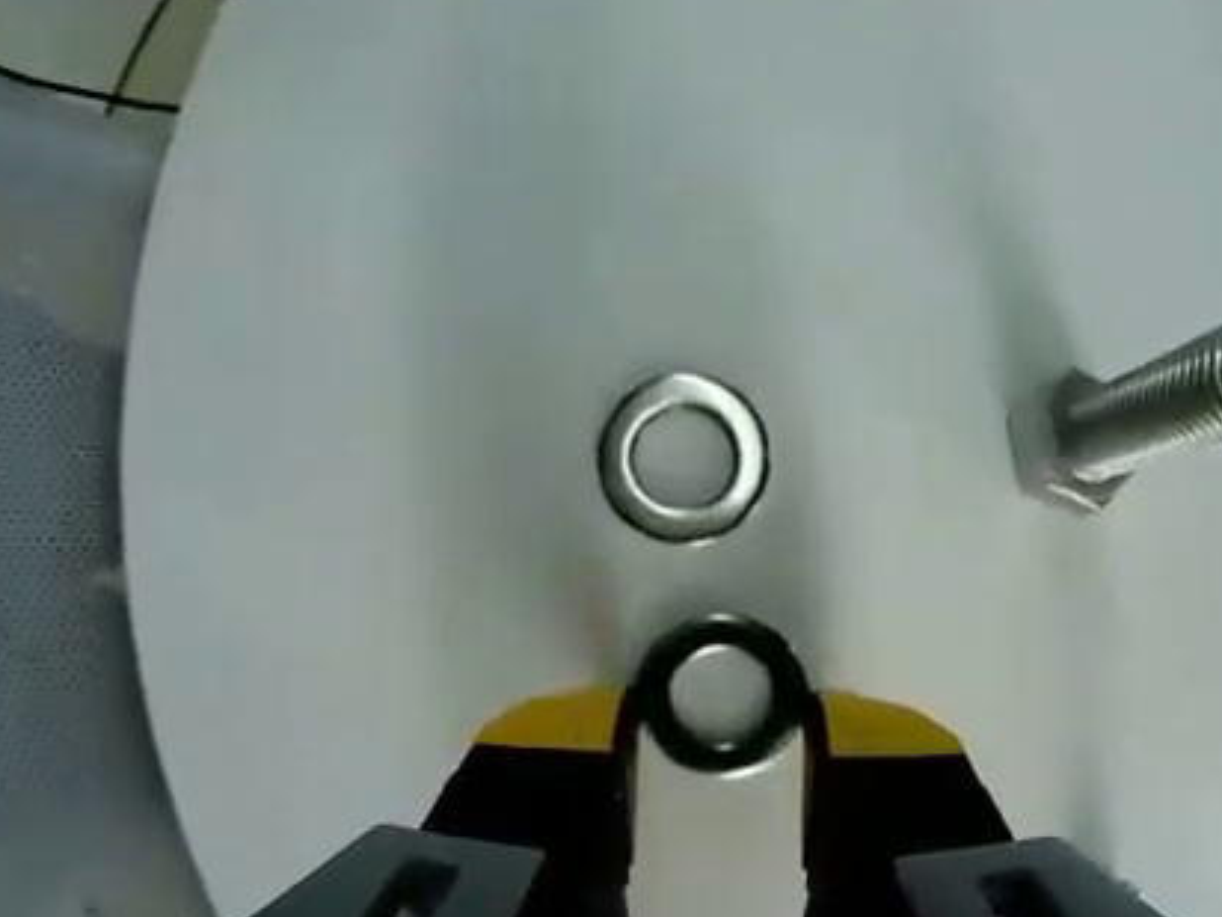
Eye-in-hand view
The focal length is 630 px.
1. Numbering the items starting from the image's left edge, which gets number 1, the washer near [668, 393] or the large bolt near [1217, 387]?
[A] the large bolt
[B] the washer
[B] the washer
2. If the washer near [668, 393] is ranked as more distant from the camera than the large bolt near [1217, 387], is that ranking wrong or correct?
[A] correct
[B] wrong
[A] correct
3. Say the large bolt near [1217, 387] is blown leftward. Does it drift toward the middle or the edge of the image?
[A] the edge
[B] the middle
[B] the middle
